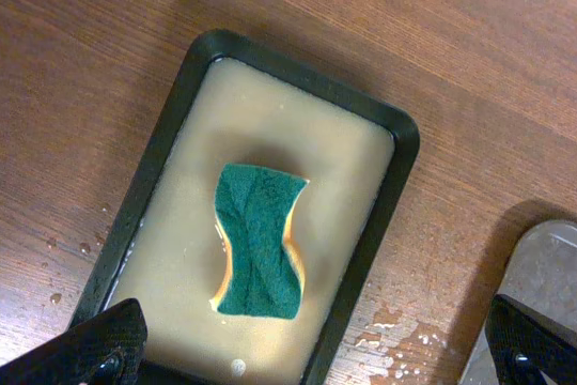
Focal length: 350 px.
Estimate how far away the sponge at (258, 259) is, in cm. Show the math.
Actual span: about 11.4 cm
Opposite edges: (256, 316), (262, 167)
Span in the image = sqrt((262 - 256)^2 + (316 - 167)^2) = 149 px
Depth = focal length * actual span / span in the image = 350 * 11.4 / 149 = 26.8 cm
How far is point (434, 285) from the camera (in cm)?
32.1
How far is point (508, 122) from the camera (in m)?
0.332
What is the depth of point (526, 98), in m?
0.335
